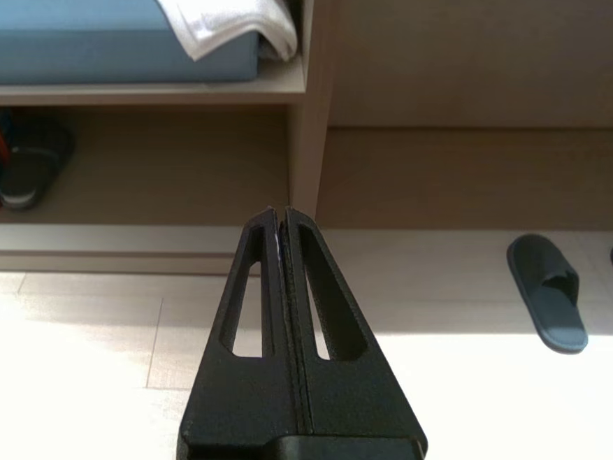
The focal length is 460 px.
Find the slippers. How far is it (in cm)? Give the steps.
Position in the image: (549, 292)
Edge pixels: (526, 234), (579, 352)
Size in the image = sqrt((579 - 526)**2 + (352 - 234)**2) = 129 px
Actual size ~ 26.7 cm
Depth = focal length * actual size / size in the image = 460 * 26.7 / 129 = 95.2 cm
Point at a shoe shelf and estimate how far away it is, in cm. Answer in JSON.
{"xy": [105, 240], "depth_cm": 94.6}
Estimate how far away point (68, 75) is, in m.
0.660
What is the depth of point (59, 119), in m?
1.203
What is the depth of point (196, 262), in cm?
94.5
